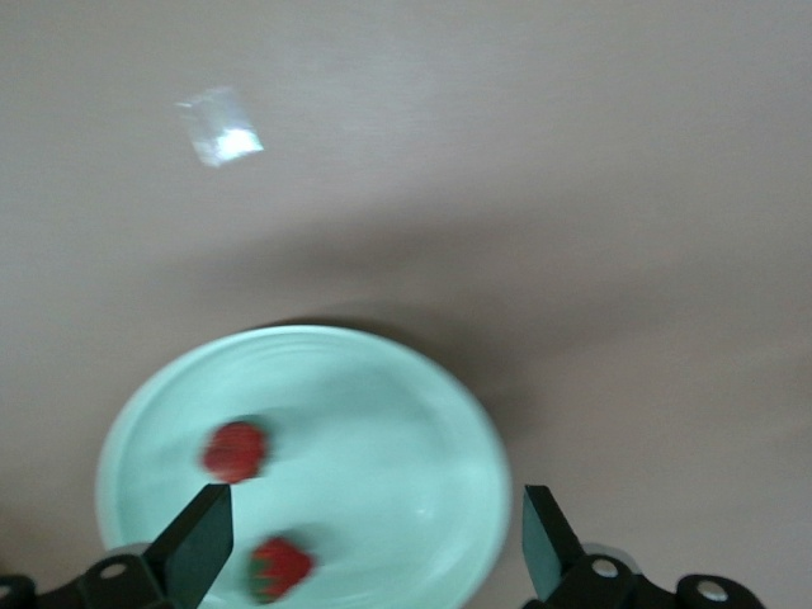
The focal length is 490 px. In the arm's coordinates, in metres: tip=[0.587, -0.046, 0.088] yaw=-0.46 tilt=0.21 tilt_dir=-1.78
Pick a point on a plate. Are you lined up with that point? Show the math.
Plate: at (385, 478)
Spot straight below the gripper: (380, 382)
Offset right in the image: about 0.001 m
Offset up in the image: about -0.056 m
Image right, in the arm's axes = (cos(yaw), sin(yaw)) = (cos(-0.46), sin(-0.46)) = (0.896, -0.444)
Image up, in the arm's axes = (-sin(yaw), cos(yaw)) = (0.444, 0.896)
Move = offset right * image right + offset up * image up = 0.001 * (0.896, -0.444) + (-0.056) * (0.444, 0.896) = (-0.024, -0.051) m
Goal = tip + move = (0.587, -0.046) + (-0.024, -0.051) = (0.563, -0.097) m
Distance to move = sqrt((-0.024)^2 + (-0.051)^2) = 0.056 m
Lined up (within 0.02 m)? 0.056 >= 0.02, so no
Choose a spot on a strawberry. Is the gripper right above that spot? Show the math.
Strawberry: at (281, 565)
Spot straight below the gripper: (380, 382)
Offset right in the image: about -0.055 m
Offset up in the image: about -0.092 m
Image right, in the arm's axes = (cos(yaw), sin(yaw)) = (cos(-0.46), sin(-0.46)) = (0.896, -0.444)
Image up, in the arm's axes = (-sin(yaw), cos(yaw)) = (0.444, 0.896)
Move = offset right * image right + offset up * image up = -0.055 * (0.896, -0.444) + (-0.092) * (0.444, 0.896) = (-0.090, -0.058) m
Goal = tip + move = (0.587, -0.046) + (-0.090, -0.058) = (0.497, -0.104) m
Distance to move = sqrt((-0.090)^2 + (-0.058)^2) = 0.107 m
Lined up (within 0.02 m)? 0.107 >= 0.02, so no
